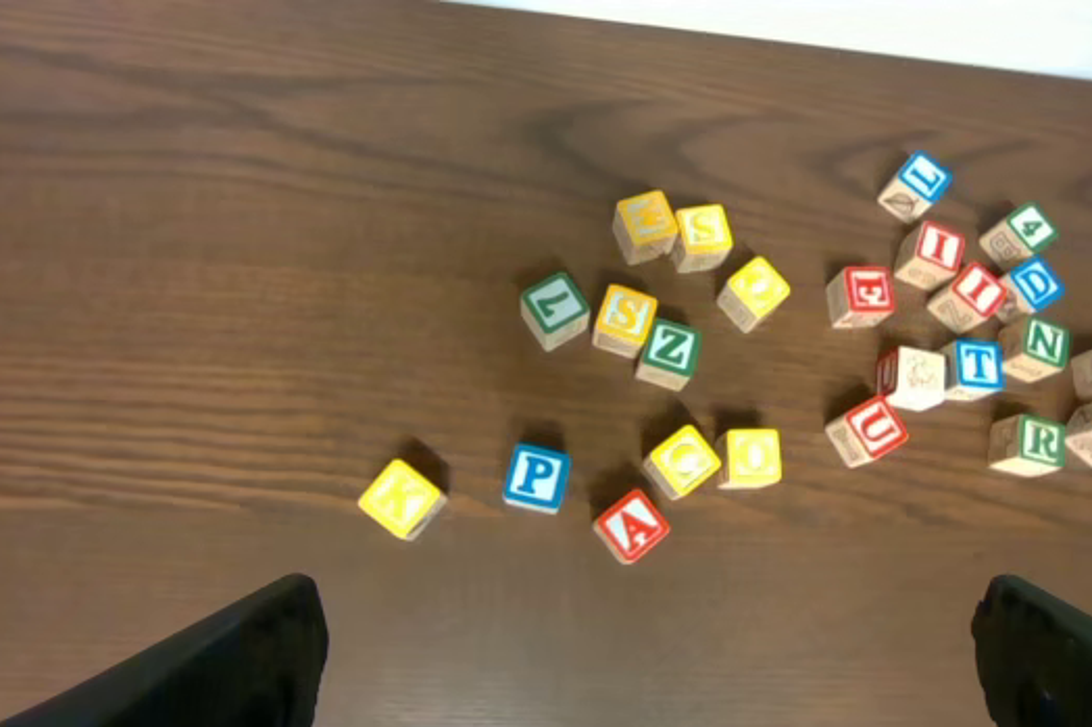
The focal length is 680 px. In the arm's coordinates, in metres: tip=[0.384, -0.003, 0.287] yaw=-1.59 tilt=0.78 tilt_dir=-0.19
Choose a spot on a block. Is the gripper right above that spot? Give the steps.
Block: at (401, 500)
Going straight down, the gripper lands at: (556, 598)
Gap right in the picture ≈ -0.082 m
Gap up in the picture ≈ 0.046 m
Picture right, in the arm's axes = (cos(yaw), sin(yaw)) = (cos(-1.59), sin(-1.59)) = (-0.019, -1.000)
Picture up, in the arm's axes = (-sin(yaw), cos(yaw)) = (1.000, -0.019)
Move = gap right · picture right + gap up · picture up = -0.082 · (-0.019, -1.000) + 0.046 · (1.000, -0.019) = (0.048, 0.081) m
Goal = tip + move = (0.384, -0.003) + (0.048, 0.081) = (0.432, 0.078) m
Length of the move = √(0.048² + 0.081²) = 0.094 m
Lined up (within 0.02 m)? 0.094 ≥ 0.02, so no
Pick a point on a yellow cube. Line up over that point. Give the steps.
Yellow cube: at (684, 461)
Going straight down, the gripper lands at: (556, 598)
Gap right in the picture ≈ 0.065 m
Gap up in the picture ≈ 0.072 m
Picture right, in the arm's axes = (cos(yaw), sin(yaw)) = (cos(-1.59), sin(-1.59)) = (-0.019, -1.000)
Picture up, in the arm's axes = (-sin(yaw), cos(yaw)) = (1.000, -0.019)
Move = gap right · picture right + gap up · picture up = 0.065 · (-0.019, -1.000) + 0.072 · (1.000, -0.019) = (0.071, -0.066) m
Goal = tip + move = (0.384, -0.003) + (0.071, -0.066) = (0.455, -0.069) m
Length of the move = √(0.071² + (-0.066)²) = 0.097 m
Lined up before moving (within 0.02 m)? 0.097 ≥ 0.02, so no
